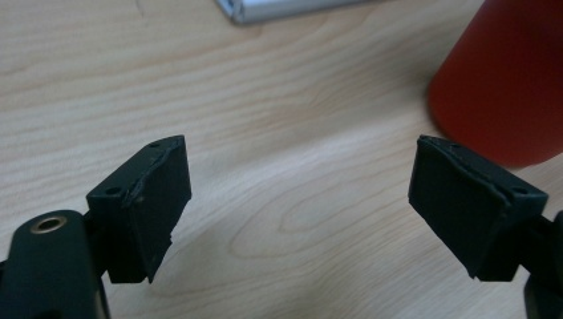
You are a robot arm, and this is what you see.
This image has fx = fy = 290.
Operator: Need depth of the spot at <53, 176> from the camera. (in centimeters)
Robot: About 11.6 centimeters.
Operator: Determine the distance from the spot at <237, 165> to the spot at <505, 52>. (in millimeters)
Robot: About 122 millimeters.
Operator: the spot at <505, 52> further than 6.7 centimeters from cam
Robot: Yep.
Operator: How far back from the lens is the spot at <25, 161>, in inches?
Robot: About 4.6 inches.
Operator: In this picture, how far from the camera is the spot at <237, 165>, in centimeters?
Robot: About 13.1 centimeters.
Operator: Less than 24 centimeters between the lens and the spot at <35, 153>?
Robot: Yep.
